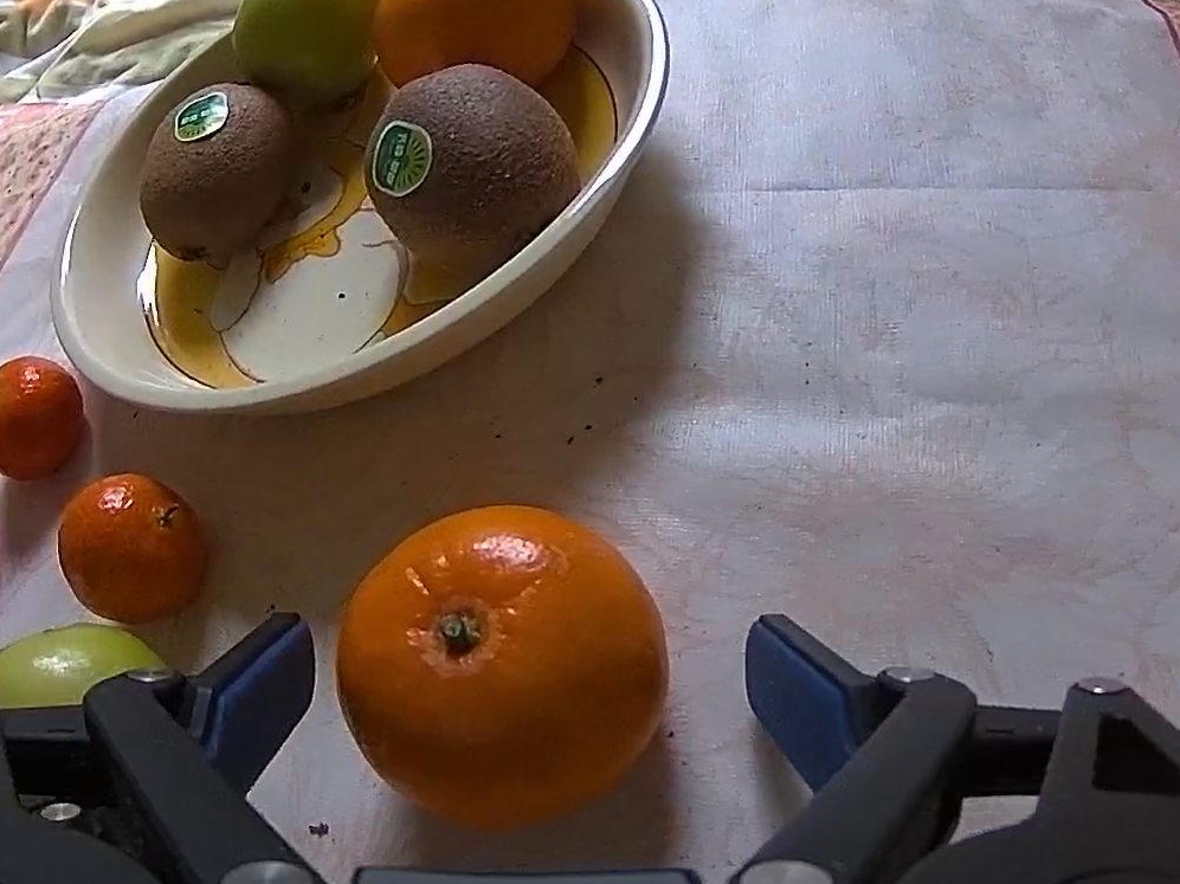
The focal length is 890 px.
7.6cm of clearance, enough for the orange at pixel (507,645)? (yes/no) yes
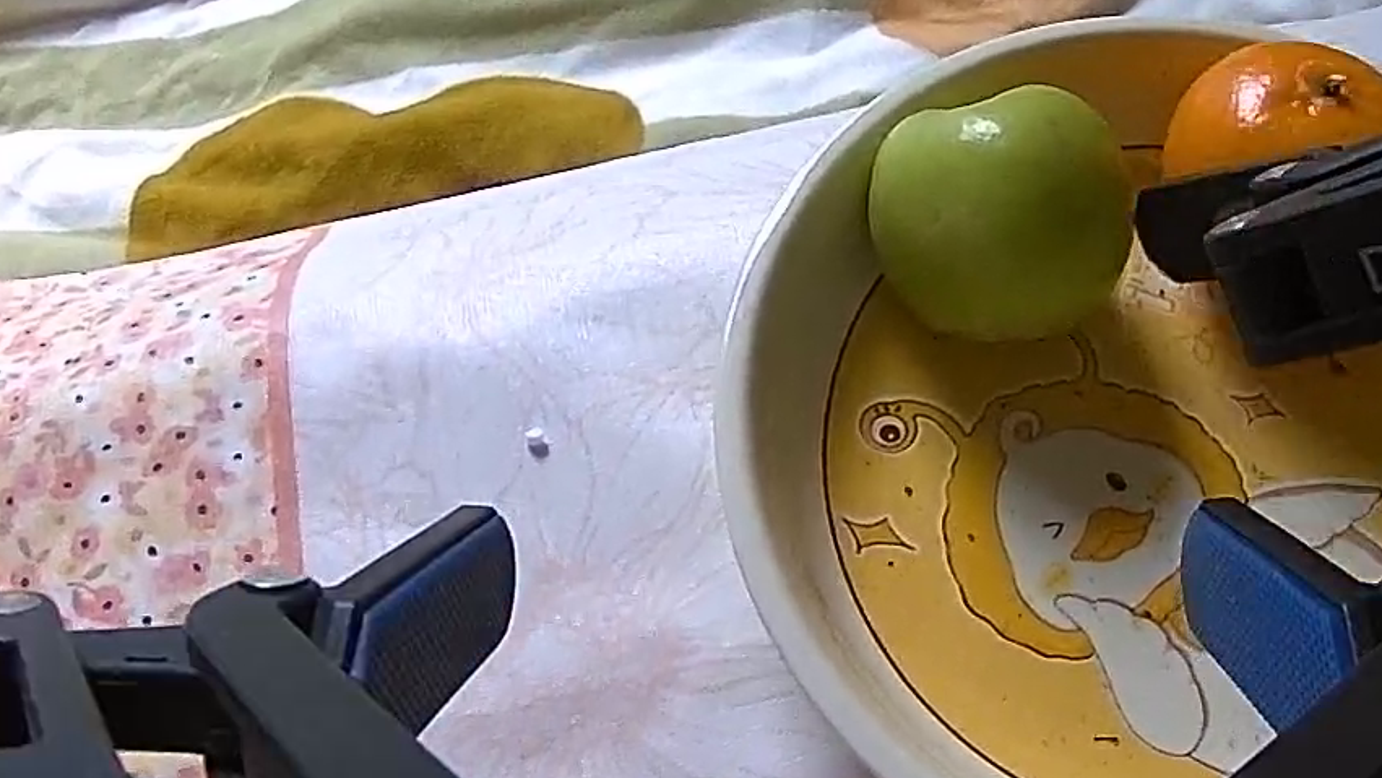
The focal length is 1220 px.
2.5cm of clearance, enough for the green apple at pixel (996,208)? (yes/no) no
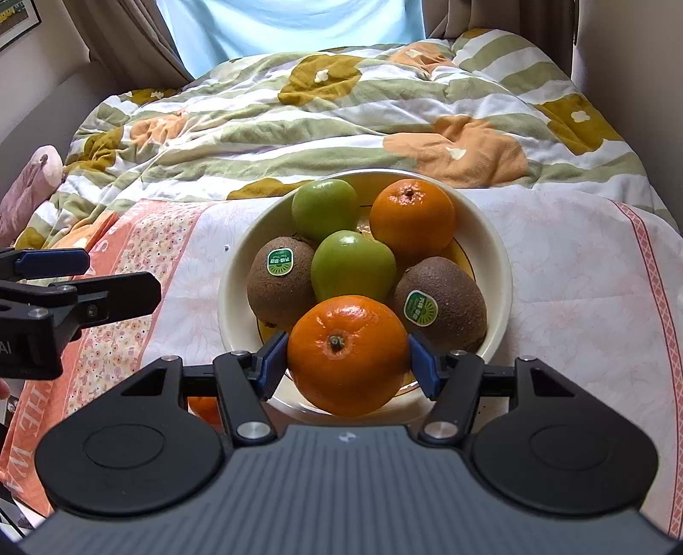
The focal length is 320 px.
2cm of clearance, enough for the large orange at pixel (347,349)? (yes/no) no
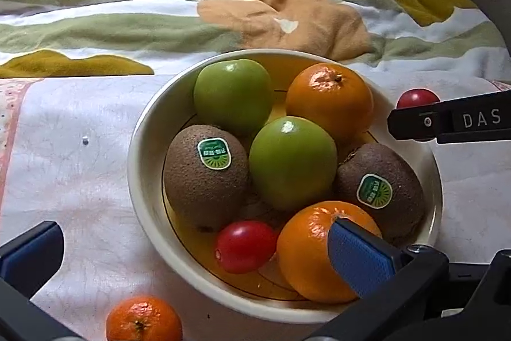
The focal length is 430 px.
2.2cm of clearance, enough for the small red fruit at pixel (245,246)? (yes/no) no
